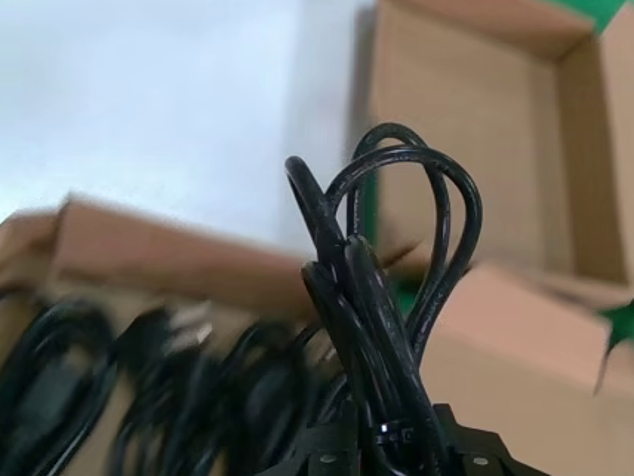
What distance separates the spot at (x=332, y=371) from the camera? No need to be exact.
Answer:
32 cm
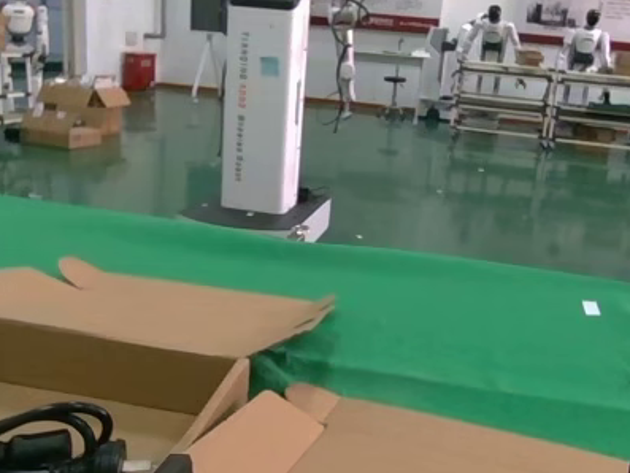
What distance separates the spot at (x=132, y=161) from the camera? No need to be exact.
Answer:
452 cm
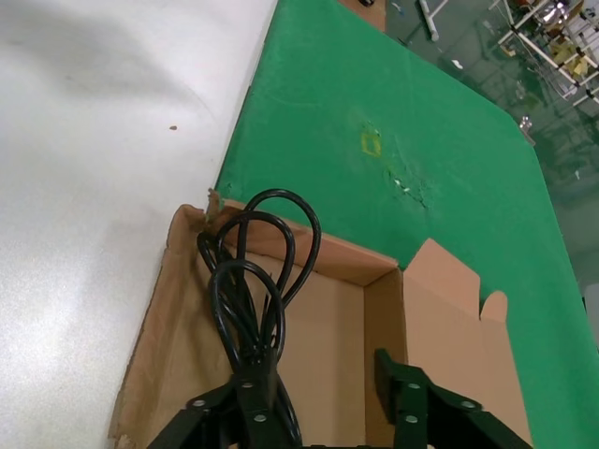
What distance separates the spot at (x=157, y=297) from the camera? No need to be exact.
Answer:
24 cm
